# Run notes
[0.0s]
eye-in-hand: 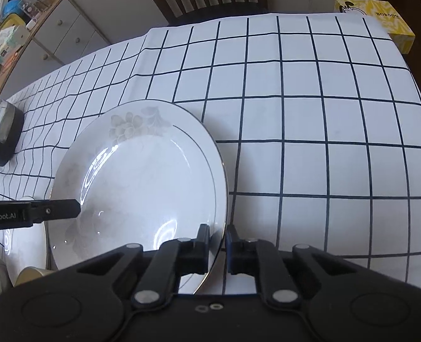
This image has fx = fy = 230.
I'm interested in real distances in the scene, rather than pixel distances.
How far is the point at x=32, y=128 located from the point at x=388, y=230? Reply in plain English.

Straight-line distance, the point at x=32, y=128 to the point at x=388, y=230: 54.2 centimetres.

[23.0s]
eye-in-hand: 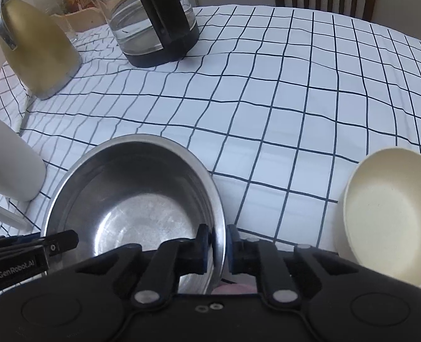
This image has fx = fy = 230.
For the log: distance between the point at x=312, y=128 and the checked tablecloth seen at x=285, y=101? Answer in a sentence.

The distance from the point at x=312, y=128 to the checked tablecloth seen at x=285, y=101 is 4.7 centimetres.

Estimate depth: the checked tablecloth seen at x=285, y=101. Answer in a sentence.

Seen from the camera, the checked tablecloth seen at x=285, y=101 lies at a depth of 25.8 centimetres.

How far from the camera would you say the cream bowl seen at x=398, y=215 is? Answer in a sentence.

From the look of it, the cream bowl seen at x=398, y=215 is 17.1 centimetres from the camera.

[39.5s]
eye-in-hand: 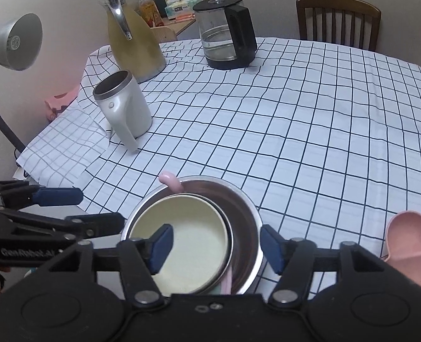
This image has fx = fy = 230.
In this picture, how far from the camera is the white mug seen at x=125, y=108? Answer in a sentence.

The range from the camera to the white mug seen at x=125, y=108 is 41.1 centimetres.

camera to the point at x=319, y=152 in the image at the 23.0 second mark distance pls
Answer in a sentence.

The point at x=319, y=152 in the image at the 23.0 second mark lies at roughly 22.1 centimetres from the camera.

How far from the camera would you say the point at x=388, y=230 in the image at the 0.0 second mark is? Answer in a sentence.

The distance between the lens and the point at x=388, y=230 in the image at the 0.0 second mark is 14.5 centimetres.

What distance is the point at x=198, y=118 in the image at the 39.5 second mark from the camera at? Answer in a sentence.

Looking through the camera, the point at x=198, y=118 in the image at the 39.5 second mark is about 48.7 centimetres away.

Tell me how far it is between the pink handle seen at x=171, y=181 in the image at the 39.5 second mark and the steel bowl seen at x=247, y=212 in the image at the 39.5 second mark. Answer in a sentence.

A string stretched from the pink handle seen at x=171, y=181 in the image at the 39.5 second mark to the steel bowl seen at x=247, y=212 in the image at the 39.5 second mark would measure 10.2 centimetres.

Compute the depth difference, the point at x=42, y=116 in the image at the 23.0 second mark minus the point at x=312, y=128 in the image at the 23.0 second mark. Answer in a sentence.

Subtracting the depth of the point at x=312, y=128 in the image at the 23.0 second mark from that of the point at x=42, y=116 in the image at the 23.0 second mark gives 15.0 centimetres.

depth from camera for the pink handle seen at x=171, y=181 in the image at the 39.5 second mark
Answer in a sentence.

The range from the camera to the pink handle seen at x=171, y=181 in the image at the 39.5 second mark is 29.4 centimetres.

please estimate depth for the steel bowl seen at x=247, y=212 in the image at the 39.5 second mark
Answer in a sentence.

The distance between the lens and the steel bowl seen at x=247, y=212 in the image at the 39.5 second mark is 28.3 centimetres.

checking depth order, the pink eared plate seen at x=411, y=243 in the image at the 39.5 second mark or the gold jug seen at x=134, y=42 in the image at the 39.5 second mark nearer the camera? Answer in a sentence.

In the depth comparison of the pink eared plate seen at x=411, y=243 in the image at the 39.5 second mark and the gold jug seen at x=134, y=42 in the image at the 39.5 second mark, the closer one is the pink eared plate.

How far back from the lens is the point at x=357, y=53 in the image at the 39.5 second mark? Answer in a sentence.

The camera is separated from the point at x=357, y=53 in the image at the 39.5 second mark by 51.5 centimetres.

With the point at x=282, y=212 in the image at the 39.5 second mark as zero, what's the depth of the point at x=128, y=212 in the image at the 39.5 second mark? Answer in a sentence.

The extra depth of the point at x=128, y=212 in the image at the 39.5 second mark over the point at x=282, y=212 in the image at the 39.5 second mark is 6.7 centimetres.

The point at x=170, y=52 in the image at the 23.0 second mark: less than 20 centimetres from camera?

nope

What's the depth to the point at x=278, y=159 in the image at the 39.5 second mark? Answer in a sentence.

Seen from the camera, the point at x=278, y=159 in the image at the 39.5 second mark lies at a depth of 37.8 centimetres.

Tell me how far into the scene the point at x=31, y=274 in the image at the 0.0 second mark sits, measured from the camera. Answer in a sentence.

In camera coordinates, the point at x=31, y=274 in the image at the 0.0 second mark has a depth of 18.3 centimetres.

